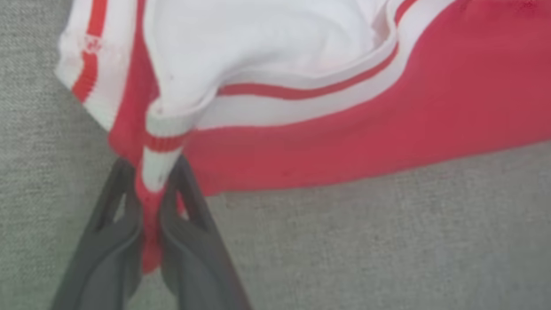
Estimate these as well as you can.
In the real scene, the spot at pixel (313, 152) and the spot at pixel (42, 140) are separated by 9.1 centimetres, point to point.
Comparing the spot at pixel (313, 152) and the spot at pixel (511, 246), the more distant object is the spot at pixel (511, 246).
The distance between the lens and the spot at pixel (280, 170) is 15.4 centimetres.
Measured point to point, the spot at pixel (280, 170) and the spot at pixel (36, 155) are 8.0 centimetres apart.
